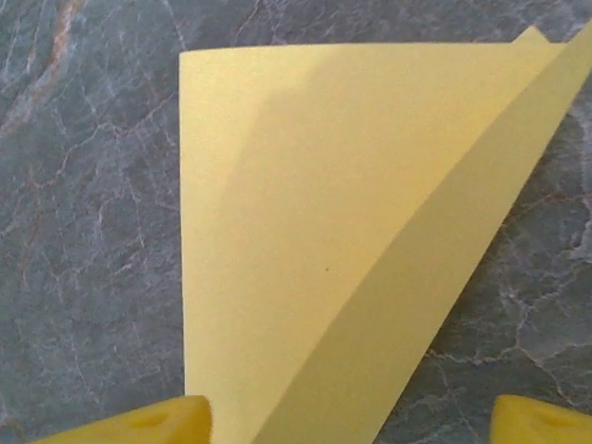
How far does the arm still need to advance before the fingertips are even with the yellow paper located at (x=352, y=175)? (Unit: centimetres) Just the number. 4.2
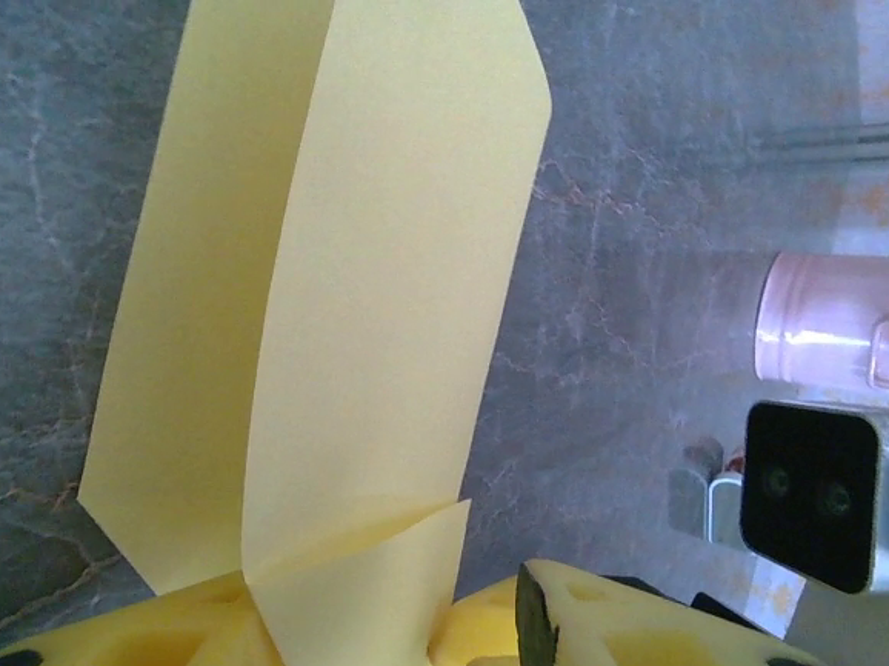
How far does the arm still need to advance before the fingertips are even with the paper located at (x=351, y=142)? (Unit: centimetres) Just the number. 3.5
